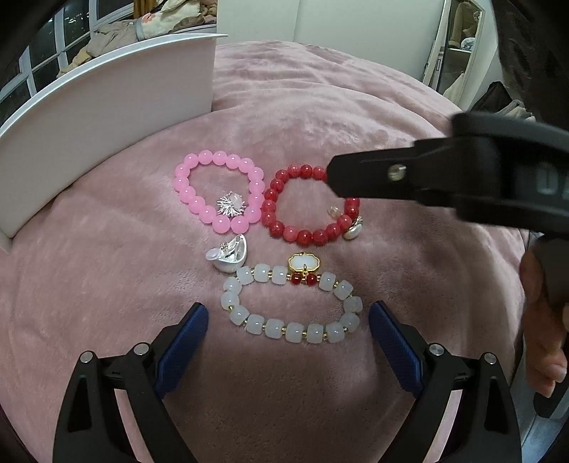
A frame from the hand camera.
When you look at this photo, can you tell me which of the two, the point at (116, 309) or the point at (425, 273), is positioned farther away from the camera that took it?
the point at (425, 273)
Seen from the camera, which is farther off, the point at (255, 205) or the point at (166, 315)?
the point at (255, 205)
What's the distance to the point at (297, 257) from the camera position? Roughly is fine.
~13 cm
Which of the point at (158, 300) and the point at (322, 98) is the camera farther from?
the point at (322, 98)
